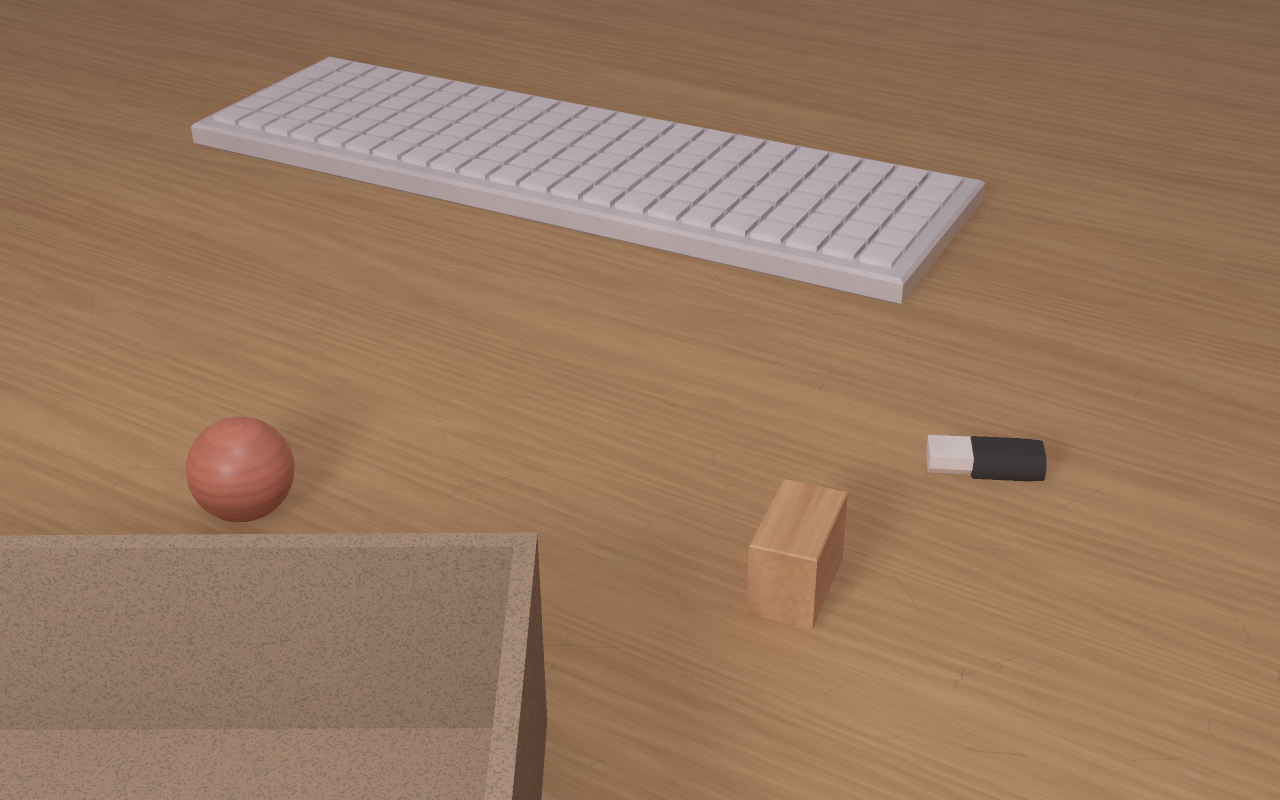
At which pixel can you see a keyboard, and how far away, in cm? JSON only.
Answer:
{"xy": [609, 174], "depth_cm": 81.7}

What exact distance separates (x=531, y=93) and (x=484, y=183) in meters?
0.17

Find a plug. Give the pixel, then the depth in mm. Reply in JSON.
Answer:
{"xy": [987, 457], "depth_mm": 594}

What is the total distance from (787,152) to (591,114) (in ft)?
0.40

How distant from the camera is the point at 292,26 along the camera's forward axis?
1076 millimetres

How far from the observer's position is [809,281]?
738 mm

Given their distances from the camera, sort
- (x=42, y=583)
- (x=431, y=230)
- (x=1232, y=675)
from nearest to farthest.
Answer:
(x=42, y=583), (x=1232, y=675), (x=431, y=230)

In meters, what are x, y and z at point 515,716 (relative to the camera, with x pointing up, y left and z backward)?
(-0.080, 0.031, -0.385)

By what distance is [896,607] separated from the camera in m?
0.54

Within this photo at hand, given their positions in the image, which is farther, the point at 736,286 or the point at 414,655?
the point at 736,286

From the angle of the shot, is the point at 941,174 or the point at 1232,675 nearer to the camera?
the point at 1232,675

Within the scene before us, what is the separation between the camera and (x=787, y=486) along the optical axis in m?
0.55

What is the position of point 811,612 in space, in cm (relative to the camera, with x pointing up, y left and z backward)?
(-7.3, -5.9, -52.2)

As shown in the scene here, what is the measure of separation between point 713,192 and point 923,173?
0.376ft

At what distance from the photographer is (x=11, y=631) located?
18.19 inches

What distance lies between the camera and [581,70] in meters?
1.00

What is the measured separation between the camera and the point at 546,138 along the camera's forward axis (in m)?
0.85

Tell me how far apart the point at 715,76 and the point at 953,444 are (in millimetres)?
450

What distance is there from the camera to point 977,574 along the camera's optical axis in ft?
1.81
